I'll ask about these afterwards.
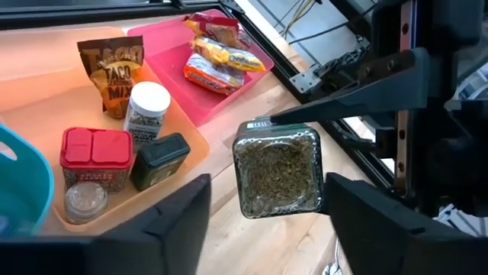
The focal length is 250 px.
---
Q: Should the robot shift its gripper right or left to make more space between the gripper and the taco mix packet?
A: right
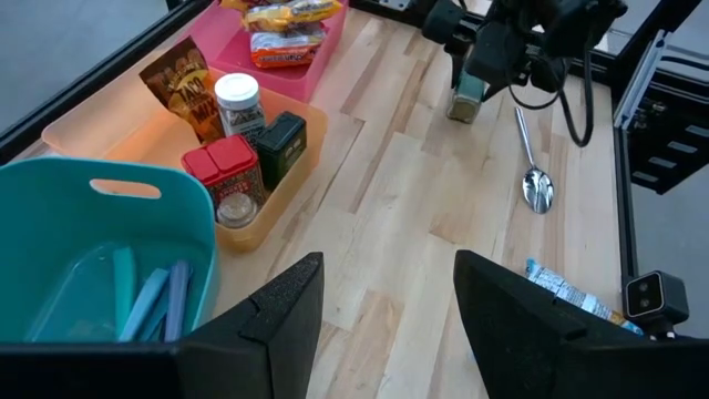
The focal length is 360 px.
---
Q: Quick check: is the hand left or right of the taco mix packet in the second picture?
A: right
